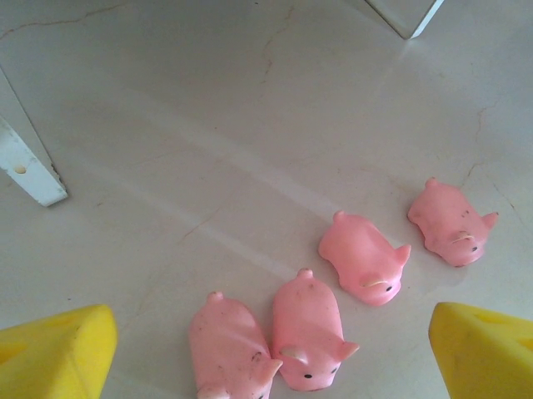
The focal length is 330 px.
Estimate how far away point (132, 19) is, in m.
0.22
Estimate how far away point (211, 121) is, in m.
0.20
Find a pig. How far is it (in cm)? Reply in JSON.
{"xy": [234, 365], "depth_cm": 12.1}
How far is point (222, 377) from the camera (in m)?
0.12
